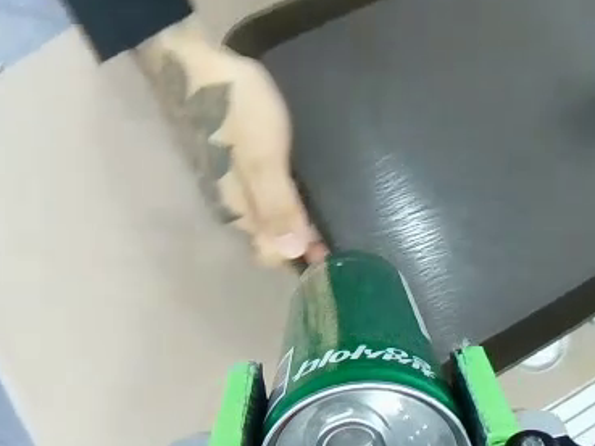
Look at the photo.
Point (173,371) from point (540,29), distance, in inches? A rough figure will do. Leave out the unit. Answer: 19
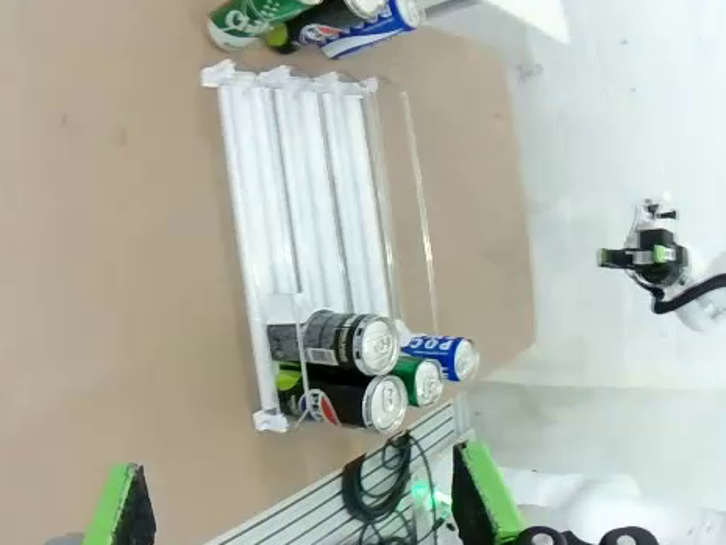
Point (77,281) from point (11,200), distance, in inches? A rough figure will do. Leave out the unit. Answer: 4
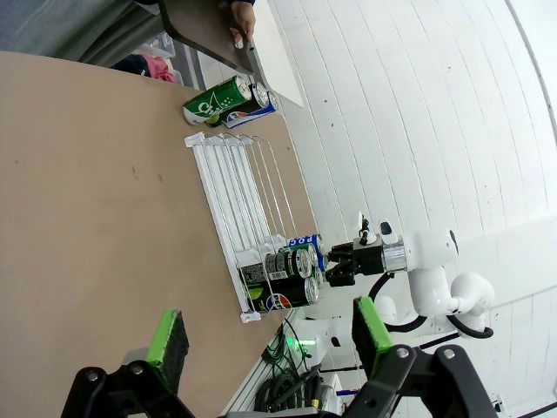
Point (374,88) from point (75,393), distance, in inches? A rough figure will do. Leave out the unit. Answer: 68
